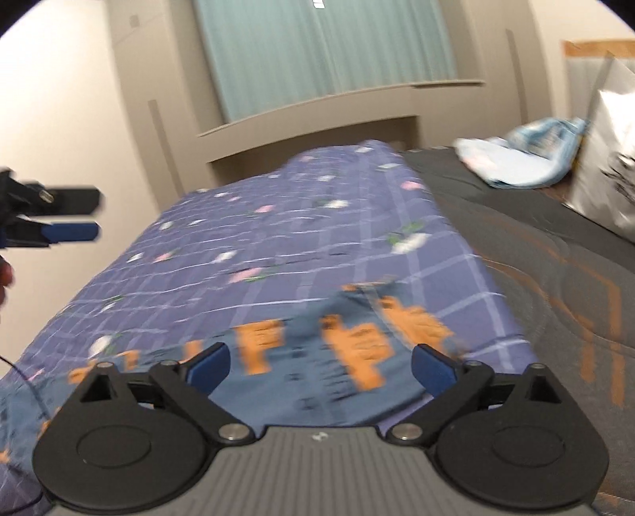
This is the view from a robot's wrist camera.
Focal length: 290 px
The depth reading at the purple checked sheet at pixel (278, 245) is 48.9 cm.
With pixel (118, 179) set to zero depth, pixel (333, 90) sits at 27.3 cm.
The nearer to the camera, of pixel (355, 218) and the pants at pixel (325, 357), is the pants at pixel (325, 357).
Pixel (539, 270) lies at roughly 32.6 cm from the camera.
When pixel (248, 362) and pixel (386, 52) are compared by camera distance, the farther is pixel (386, 52).
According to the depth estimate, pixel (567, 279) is 29.2 cm from the camera.
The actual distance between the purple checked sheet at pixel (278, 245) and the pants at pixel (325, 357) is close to 27.7 cm.
